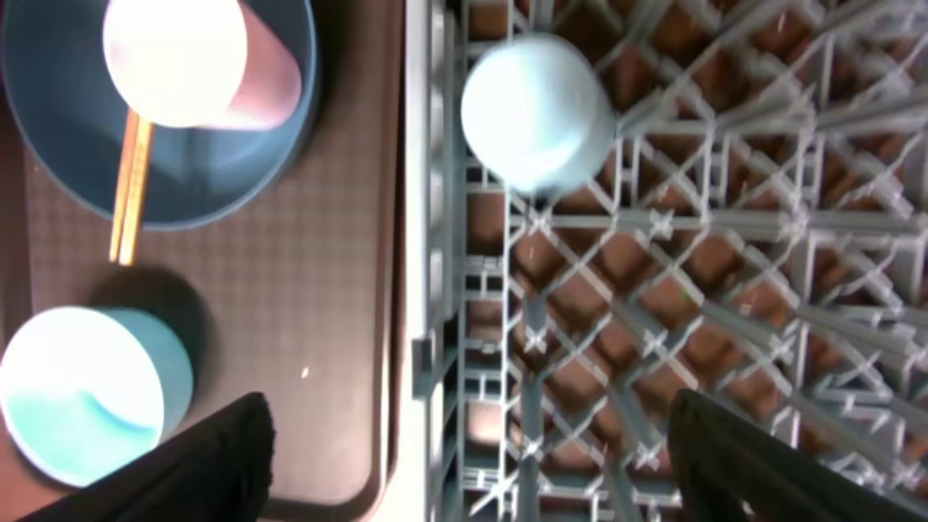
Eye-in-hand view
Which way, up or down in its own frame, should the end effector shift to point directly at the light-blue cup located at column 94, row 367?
The gripper should go down.
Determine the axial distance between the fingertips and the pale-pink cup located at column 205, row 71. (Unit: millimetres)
Close to 173 millimetres.
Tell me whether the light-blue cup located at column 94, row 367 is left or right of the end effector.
Left!
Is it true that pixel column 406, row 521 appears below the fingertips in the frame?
Yes.
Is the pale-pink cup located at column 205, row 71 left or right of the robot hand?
It's left for the pale-pink cup located at column 205, row 71.
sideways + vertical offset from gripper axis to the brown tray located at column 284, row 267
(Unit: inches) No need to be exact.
Move 5 inches to the left and 3 inches down.
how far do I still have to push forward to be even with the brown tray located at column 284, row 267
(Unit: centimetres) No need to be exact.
The brown tray located at column 284, row 267 is 22 centimetres ahead.
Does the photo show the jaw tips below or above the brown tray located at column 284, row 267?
The jaw tips appear below the brown tray located at column 284, row 267 in the photo.
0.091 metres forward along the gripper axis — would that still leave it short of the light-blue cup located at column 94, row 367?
yes
